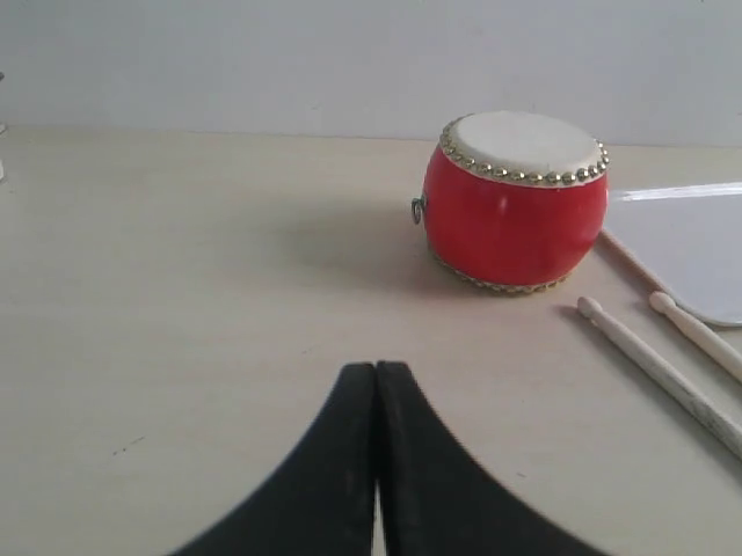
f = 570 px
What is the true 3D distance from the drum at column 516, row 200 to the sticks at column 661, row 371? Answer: About 14.4 cm apart.
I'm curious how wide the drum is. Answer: It's about 13.4 cm across.
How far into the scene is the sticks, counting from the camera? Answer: 37.3 cm from the camera.
